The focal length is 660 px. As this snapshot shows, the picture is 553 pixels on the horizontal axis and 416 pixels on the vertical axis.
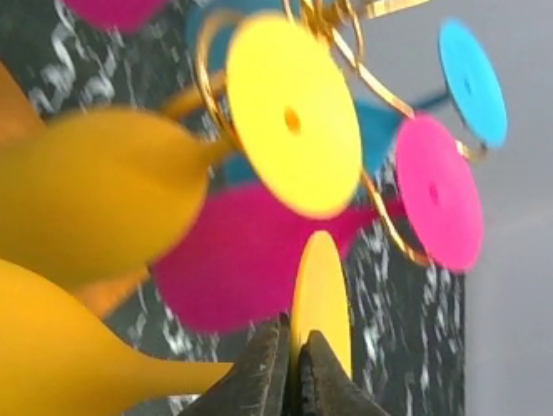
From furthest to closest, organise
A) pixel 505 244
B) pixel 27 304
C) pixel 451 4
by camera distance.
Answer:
1. pixel 505 244
2. pixel 451 4
3. pixel 27 304

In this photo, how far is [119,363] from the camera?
0.569 feet

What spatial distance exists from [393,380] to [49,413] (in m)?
0.710

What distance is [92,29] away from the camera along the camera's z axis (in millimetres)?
629

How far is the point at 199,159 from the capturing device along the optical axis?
0.906 feet

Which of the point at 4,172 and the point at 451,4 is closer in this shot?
the point at 4,172

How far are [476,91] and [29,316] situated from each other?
284mm

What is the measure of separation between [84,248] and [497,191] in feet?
2.913

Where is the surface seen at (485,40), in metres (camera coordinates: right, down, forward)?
(0.253, -0.201, 0.797)

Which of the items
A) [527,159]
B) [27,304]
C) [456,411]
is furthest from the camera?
[527,159]

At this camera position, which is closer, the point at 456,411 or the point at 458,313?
the point at 456,411

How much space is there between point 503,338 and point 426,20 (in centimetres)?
51.0

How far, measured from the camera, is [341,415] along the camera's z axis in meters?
0.092

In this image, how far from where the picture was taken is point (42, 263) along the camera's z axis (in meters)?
0.297

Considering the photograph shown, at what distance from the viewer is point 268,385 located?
0.106m

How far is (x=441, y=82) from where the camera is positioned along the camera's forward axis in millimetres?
868

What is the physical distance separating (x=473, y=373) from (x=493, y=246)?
0.236 metres

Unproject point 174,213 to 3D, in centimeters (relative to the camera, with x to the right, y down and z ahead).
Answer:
(-4.3, 0.3, 28.2)

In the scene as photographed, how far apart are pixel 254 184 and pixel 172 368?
200mm

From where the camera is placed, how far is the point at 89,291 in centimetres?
52.2

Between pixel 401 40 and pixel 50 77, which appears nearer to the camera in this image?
pixel 50 77

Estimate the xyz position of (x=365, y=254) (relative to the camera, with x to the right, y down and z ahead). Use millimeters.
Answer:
(116, 62, 849)

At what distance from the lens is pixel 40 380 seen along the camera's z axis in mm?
165
